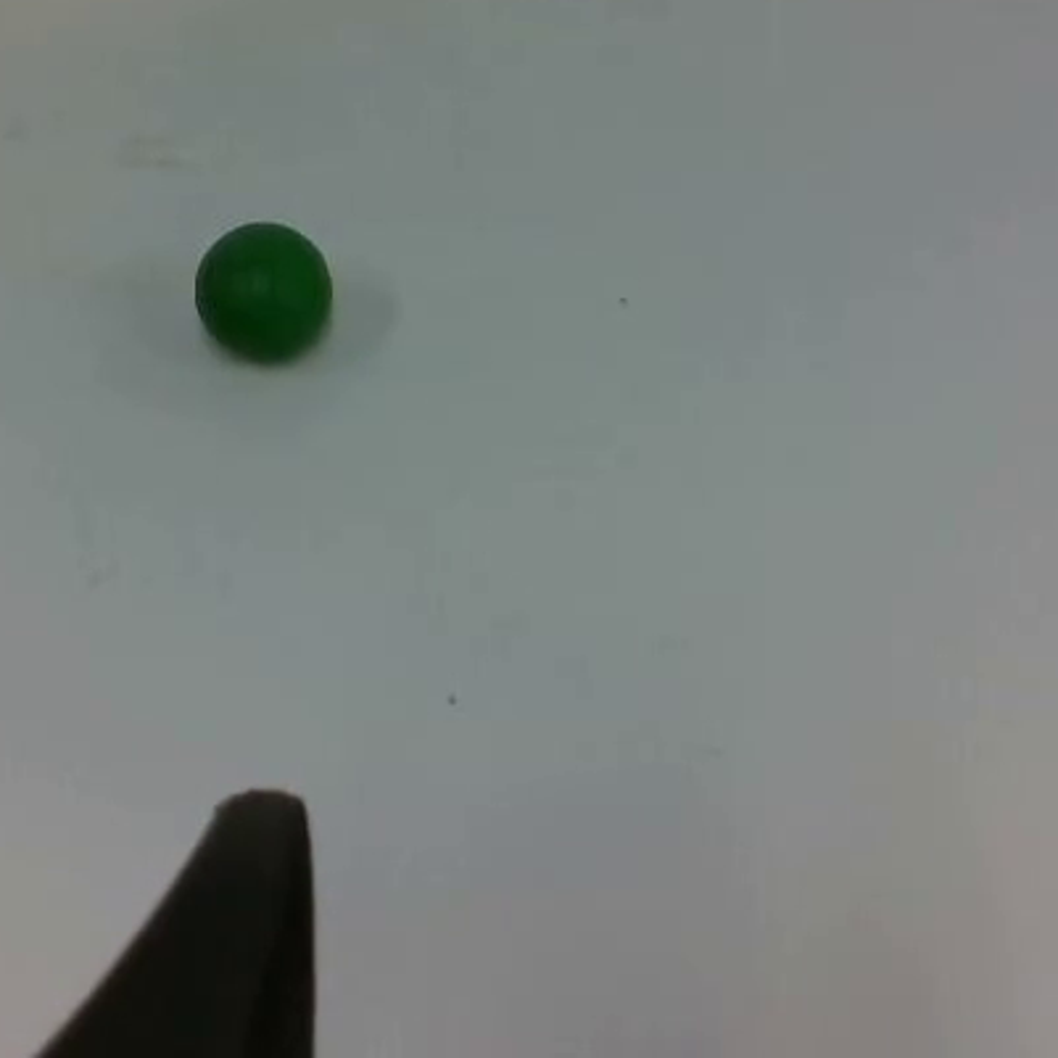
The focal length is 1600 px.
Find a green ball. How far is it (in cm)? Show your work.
Position in the image: (265, 280)
Edge pixels: (263, 225), (263, 362)
Apparent span = 362 - 225 = 137 px
Real span ≈ 4.4 cm
Depth = focal length * real span / apparent span = 1600 * 4.4 / 137 = 51.4 cm
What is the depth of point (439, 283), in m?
0.558
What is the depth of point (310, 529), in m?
0.489
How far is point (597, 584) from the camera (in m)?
0.473
